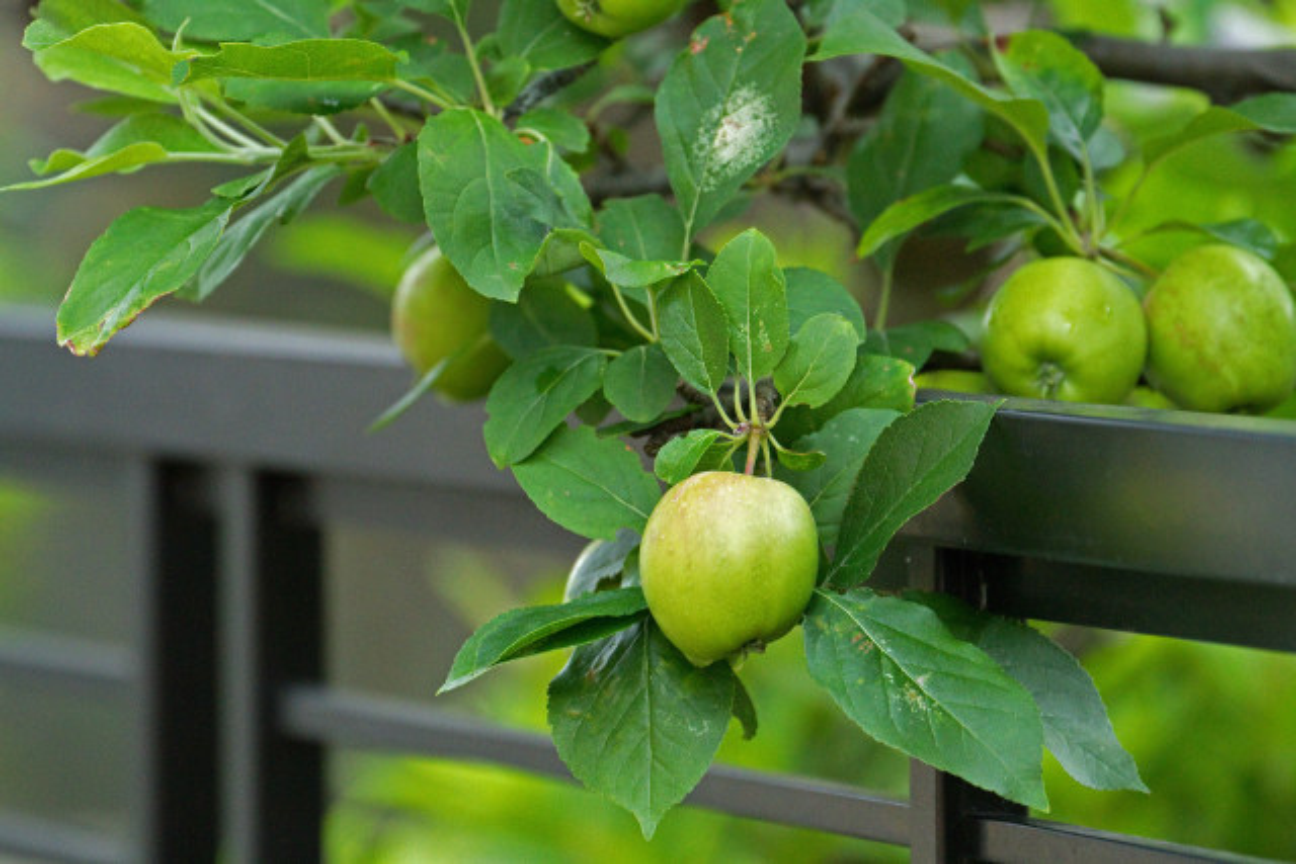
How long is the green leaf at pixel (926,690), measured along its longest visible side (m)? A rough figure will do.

It comes to about 0.09 metres.

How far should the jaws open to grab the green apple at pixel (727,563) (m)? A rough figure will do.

Around 0.06 metres across.

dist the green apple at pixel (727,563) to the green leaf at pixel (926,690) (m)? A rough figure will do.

0.07 metres

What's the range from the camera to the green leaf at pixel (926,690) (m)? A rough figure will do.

Roughly 0.72 metres.

